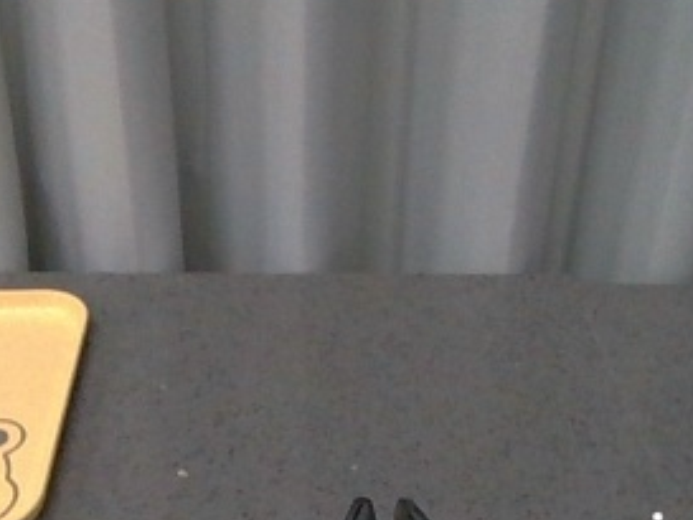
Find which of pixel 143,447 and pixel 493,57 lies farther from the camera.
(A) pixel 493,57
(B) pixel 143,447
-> (A) pixel 493,57
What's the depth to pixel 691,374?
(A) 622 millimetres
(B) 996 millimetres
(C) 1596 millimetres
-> (A) 622 millimetres
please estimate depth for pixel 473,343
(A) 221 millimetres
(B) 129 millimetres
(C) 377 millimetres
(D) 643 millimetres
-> (D) 643 millimetres
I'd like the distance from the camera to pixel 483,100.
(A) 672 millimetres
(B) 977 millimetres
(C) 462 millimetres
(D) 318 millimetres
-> (A) 672 millimetres
